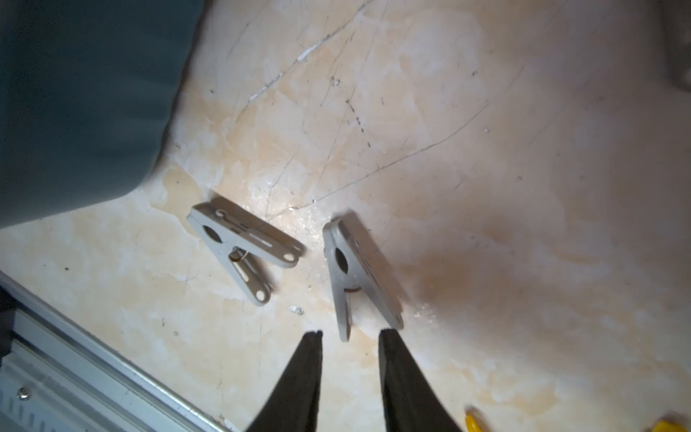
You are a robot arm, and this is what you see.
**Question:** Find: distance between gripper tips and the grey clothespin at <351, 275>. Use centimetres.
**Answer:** around 2.9 centimetres

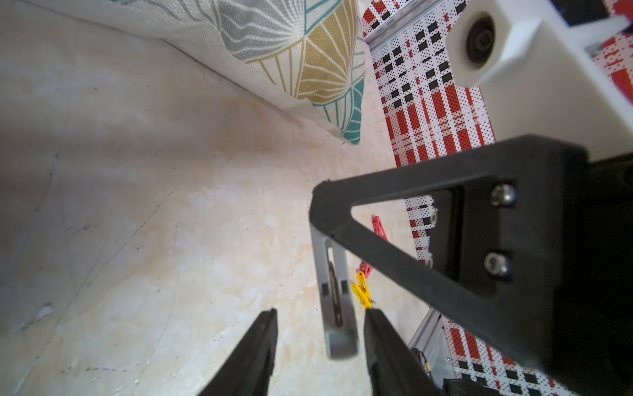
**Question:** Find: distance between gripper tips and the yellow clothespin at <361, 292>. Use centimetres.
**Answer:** around 27.7 centimetres

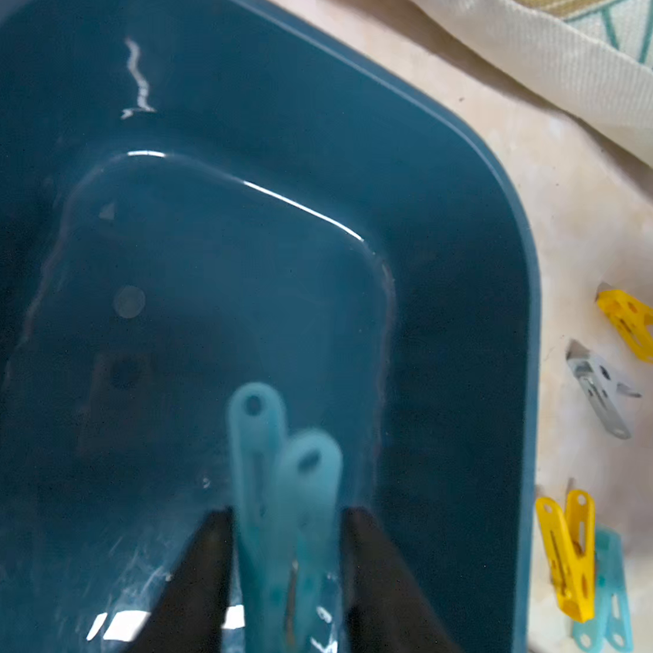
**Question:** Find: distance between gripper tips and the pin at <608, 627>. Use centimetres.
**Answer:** around 23.5 centimetres

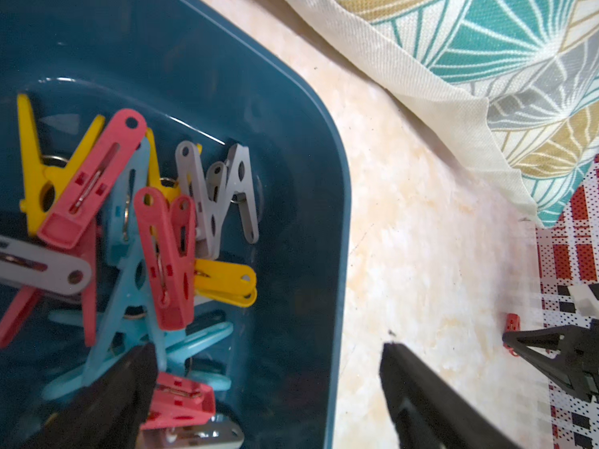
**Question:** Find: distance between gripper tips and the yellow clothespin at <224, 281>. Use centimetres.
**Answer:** around 4.0 centimetres

